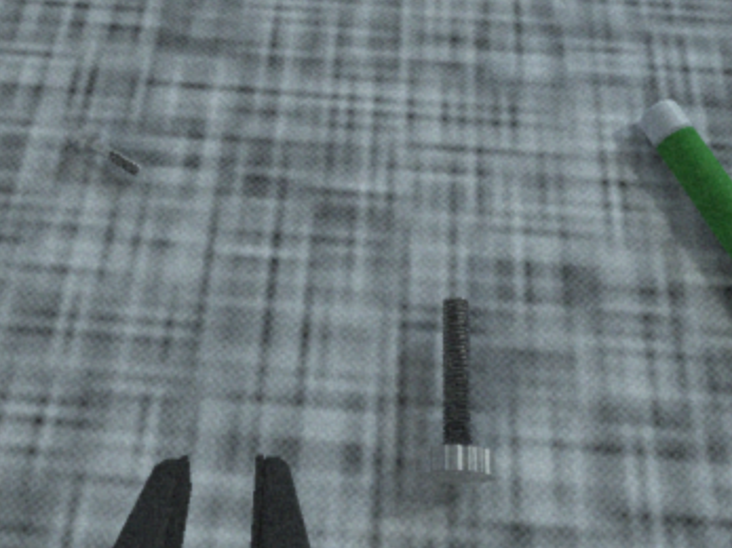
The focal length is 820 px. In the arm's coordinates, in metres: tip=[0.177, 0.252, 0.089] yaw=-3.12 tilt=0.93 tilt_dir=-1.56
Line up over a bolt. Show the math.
Bolt: at (456, 449)
Spot straight below the gripper: (249, 536)
Gap right in the image ≈ 0.040 m
Gap up in the image ≈ 0.013 m
Image right, in the arm's axes = (cos(yaw), sin(yaw)) = (cos(-3.12), sin(-3.12)) = (-1.000, -0.022)
Image up, in the arm's axes = (-sin(yaw), cos(yaw)) = (0.022, -1.000)
Move = gap right * image right + gap up * image up = 0.040 * (-1.000, -0.022) + 0.013 * (0.022, -1.000) = (-0.040, -0.014) m
Goal = tip + move = (0.177, 0.252) + (-0.040, -0.014) = (0.137, 0.238) m
Distance to move = sqrt((-0.040)^2 + (-0.014)^2) = 0.042 m
Lined up to begin with (within 0.02 m)? 0.042 >= 0.02, so no
